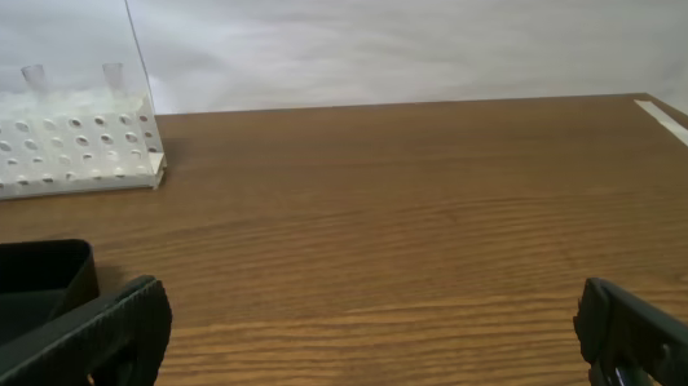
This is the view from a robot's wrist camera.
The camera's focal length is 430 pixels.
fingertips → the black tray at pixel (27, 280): 34.2 cm.
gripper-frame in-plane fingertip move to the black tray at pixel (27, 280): 26.2 cm left and 14.8 cm down.
